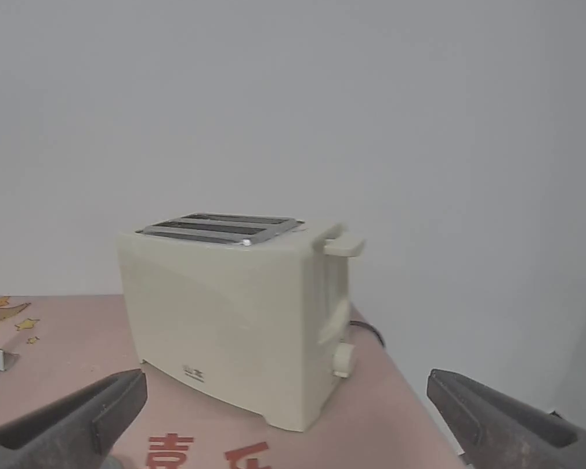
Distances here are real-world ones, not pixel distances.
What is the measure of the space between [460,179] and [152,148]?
56.8 centimetres

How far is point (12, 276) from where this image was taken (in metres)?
0.46

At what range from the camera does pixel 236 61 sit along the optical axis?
1.549 feet

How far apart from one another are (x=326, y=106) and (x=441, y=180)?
0.798 feet

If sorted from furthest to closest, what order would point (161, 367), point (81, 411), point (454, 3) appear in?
point (454, 3) > point (161, 367) > point (81, 411)

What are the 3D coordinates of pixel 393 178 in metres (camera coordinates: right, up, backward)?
(0.176, 0.097, -0.507)

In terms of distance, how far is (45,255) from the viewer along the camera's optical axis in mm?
490

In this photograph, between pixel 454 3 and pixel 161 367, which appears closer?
pixel 161 367

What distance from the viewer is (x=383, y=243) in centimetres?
52.8

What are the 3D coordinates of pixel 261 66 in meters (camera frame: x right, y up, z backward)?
(-0.052, 0.287, -0.473)

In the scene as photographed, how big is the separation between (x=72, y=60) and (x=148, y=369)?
0.61 meters

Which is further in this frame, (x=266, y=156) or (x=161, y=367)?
(x=266, y=156)

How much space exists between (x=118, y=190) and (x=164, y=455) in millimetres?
492

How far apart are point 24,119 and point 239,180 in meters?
0.47

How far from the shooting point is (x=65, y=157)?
49.4 cm

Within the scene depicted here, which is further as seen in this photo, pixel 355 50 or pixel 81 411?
pixel 355 50

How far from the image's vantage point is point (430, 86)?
47.6cm

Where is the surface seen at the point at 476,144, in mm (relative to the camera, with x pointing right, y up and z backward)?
(340, 164, -495)

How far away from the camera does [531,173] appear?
50.6 cm

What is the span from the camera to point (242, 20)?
0.46 metres

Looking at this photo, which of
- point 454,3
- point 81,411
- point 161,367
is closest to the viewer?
point 81,411

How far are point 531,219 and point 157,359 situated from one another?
69.0cm

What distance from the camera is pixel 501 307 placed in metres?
0.56
